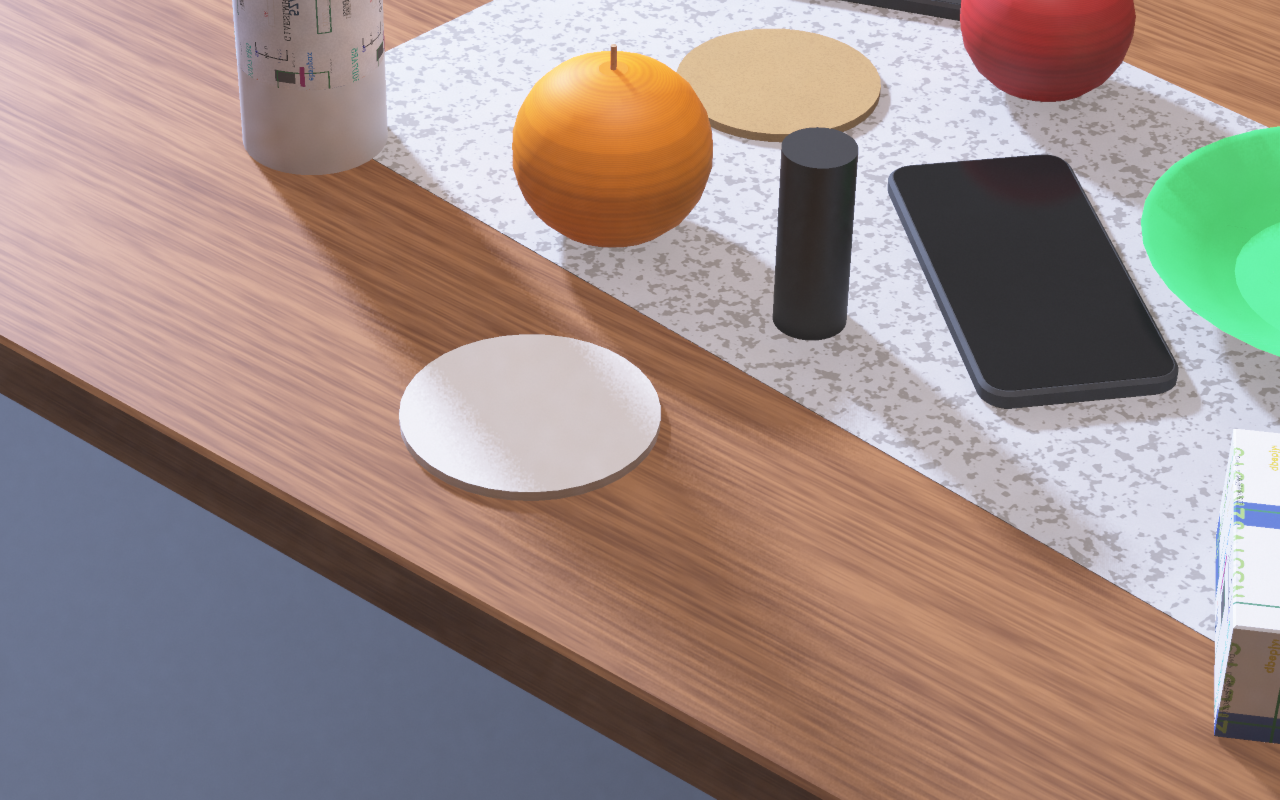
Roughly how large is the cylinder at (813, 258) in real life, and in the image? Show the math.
Real size ≈ 8.2 cm
Endpoints: (809, 339), (821, 127)
Apparent size = sqrt((821 - 809)^2 + (339 - 127)^2) = 212 px
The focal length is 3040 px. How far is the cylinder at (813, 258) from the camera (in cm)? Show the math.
Depth = focal length * real size / apparent size = 3040 * 8.2 / 212 = 117.6 cm
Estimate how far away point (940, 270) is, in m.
1.172
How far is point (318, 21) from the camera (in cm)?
119.2
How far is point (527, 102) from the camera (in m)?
1.173
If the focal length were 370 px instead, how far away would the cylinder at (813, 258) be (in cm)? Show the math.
Depth = focal length * real size / apparent size = 370 * 8.2 / 212 = 14.3 cm
